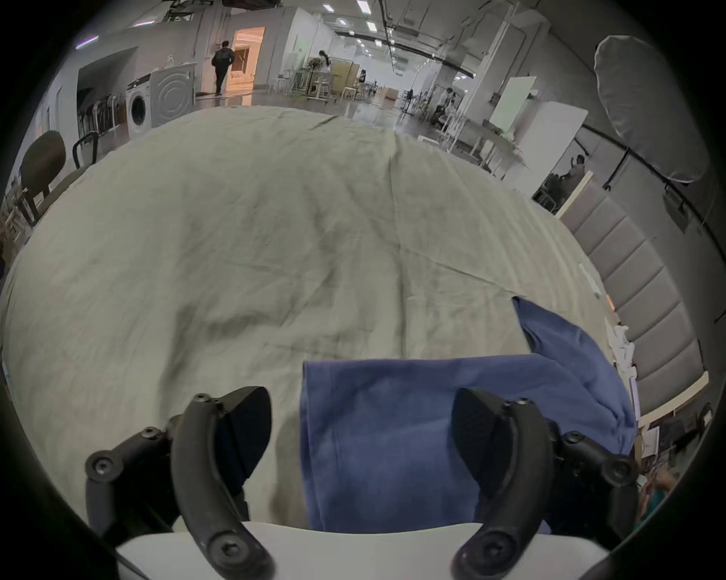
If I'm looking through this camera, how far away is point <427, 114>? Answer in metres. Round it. ~5.07 m
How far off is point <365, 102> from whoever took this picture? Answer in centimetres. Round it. ~449 cm
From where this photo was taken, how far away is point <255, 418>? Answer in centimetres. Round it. ~8 cm
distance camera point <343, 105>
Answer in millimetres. ~3594 mm
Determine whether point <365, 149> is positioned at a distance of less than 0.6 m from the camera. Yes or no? yes
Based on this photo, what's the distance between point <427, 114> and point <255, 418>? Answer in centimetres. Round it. ~778 cm
